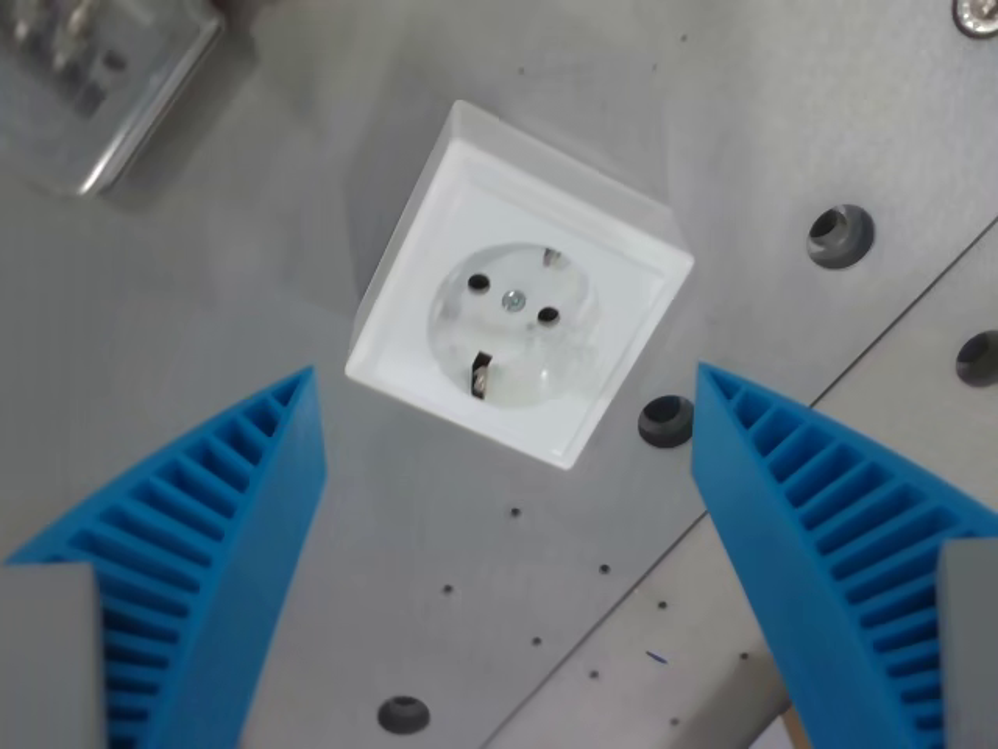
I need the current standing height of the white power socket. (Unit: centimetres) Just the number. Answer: 5.2
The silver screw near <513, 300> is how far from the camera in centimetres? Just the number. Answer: 22.9
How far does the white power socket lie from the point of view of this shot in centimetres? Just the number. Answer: 22.7
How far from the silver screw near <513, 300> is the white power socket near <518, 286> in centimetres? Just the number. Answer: 0.4
